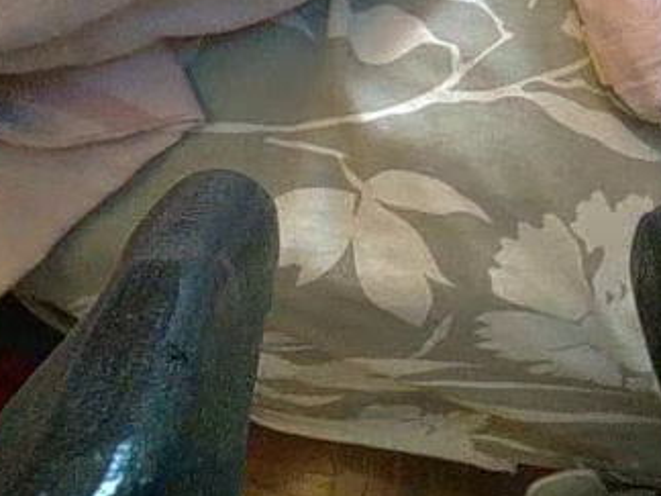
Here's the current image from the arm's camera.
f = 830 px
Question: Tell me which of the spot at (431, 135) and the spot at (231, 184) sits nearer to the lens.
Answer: the spot at (231, 184)

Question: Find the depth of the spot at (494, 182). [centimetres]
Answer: 26.4 cm

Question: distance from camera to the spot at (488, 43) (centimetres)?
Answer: 26.3 cm

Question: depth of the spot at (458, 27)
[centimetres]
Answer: 26.6 cm

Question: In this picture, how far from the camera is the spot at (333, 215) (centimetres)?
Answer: 27.8 cm

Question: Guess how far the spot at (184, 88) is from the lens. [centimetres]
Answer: 27.1 cm

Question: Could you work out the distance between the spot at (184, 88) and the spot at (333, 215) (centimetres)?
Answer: 6.5 cm

